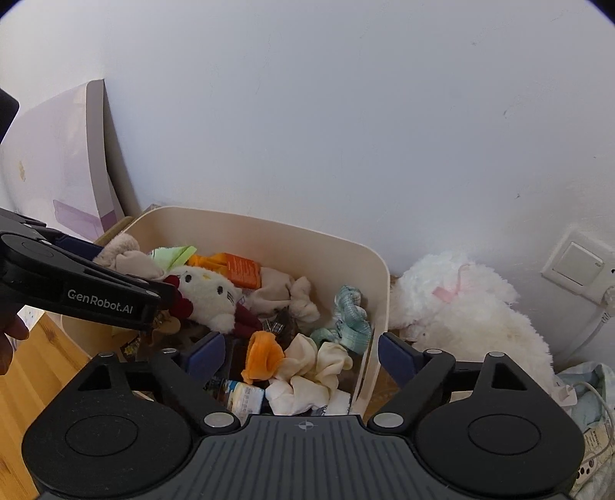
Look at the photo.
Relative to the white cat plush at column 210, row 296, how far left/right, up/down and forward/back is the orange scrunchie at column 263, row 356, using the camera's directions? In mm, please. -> 42mm to the right, 43mm down, 7mm back.
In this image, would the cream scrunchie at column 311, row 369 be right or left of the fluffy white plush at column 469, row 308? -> Left.
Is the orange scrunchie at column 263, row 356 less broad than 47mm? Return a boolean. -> True
